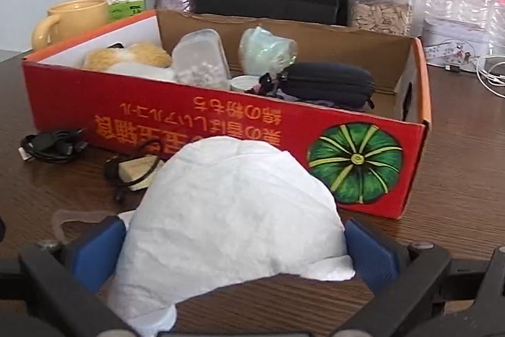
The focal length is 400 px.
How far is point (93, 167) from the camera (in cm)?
29.9
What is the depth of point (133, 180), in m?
0.263
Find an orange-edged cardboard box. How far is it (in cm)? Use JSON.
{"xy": [365, 156], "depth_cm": 23.1}
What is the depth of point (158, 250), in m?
0.117
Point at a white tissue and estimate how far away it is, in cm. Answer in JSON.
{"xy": [230, 211], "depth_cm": 12.4}
